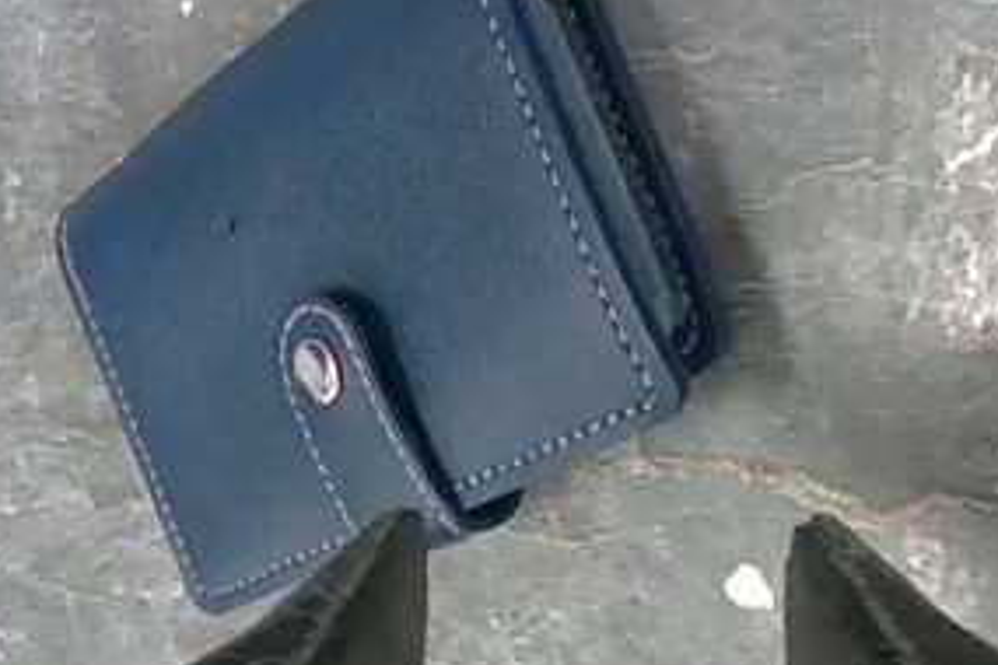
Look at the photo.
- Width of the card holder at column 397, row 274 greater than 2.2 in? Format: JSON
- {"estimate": true}
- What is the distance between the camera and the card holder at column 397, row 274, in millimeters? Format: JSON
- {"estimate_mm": 186}
